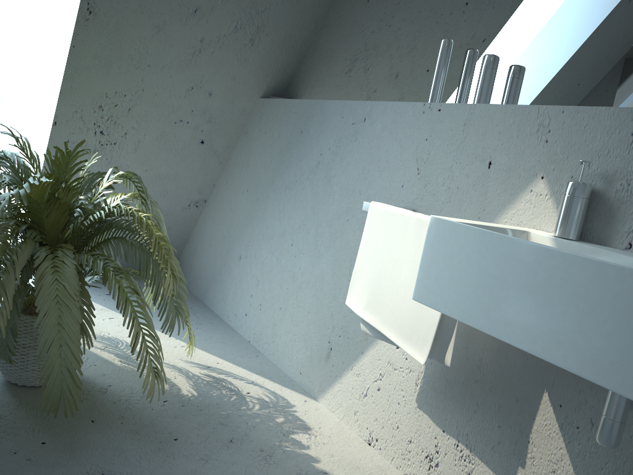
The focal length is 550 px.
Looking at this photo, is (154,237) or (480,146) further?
(154,237)

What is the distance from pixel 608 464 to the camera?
1.28 meters

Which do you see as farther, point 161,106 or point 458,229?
point 161,106

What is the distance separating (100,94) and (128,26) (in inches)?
14.9

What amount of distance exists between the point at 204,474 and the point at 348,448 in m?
0.54

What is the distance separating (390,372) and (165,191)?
1.86 m

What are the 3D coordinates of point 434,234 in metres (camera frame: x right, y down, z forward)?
(0.27, -0.01, 1.25)

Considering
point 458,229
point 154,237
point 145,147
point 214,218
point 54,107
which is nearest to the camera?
point 458,229

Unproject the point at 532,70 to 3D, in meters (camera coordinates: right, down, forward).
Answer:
(0.66, -0.51, 1.67)

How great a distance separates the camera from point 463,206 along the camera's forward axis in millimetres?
1697

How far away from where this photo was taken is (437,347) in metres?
1.52

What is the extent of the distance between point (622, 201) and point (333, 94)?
1.52m

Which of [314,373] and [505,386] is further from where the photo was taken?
[314,373]

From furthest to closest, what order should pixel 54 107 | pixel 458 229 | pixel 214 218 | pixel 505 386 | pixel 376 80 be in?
pixel 214 218 → pixel 54 107 → pixel 376 80 → pixel 505 386 → pixel 458 229

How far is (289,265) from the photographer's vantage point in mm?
2523

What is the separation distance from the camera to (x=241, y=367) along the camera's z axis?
2.46 meters

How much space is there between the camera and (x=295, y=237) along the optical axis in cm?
250

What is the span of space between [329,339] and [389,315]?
63cm

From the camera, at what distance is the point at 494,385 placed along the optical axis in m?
1.56

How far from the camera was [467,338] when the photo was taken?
165 cm

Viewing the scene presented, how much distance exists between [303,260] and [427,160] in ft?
2.67

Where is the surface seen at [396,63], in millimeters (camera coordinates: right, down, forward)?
(320, -695, 2190)

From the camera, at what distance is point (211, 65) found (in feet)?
8.70
